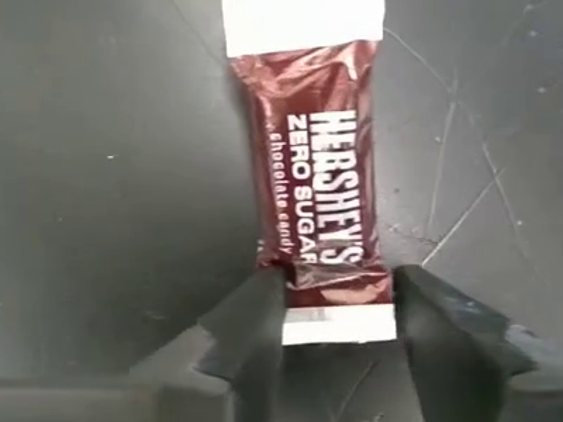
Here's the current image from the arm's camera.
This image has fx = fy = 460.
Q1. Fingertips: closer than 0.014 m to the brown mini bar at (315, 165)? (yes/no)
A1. No.

